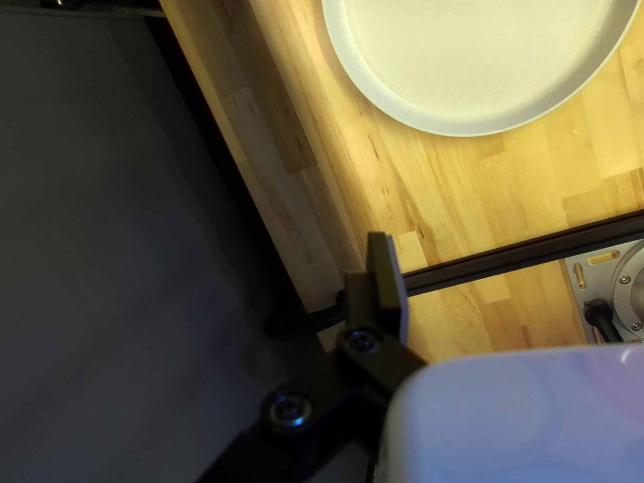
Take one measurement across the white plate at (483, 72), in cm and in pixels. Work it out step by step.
Physical size ≈ 21.4 cm
Edge pixels: (344, 68), (600, 68)
Size in pixels = 600 - 344 = 256 px
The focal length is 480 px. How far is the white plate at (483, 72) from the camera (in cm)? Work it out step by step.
Distance = focal length × physical size / size in pixels = 480 × 21.4 / 256 = 40.1 cm
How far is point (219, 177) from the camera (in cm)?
61.0
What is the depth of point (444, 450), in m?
0.066
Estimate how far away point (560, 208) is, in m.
0.457
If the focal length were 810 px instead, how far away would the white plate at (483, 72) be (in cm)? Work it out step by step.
Distance = focal length × physical size / size in pixels = 810 × 21.4 / 256 = 67.7 cm
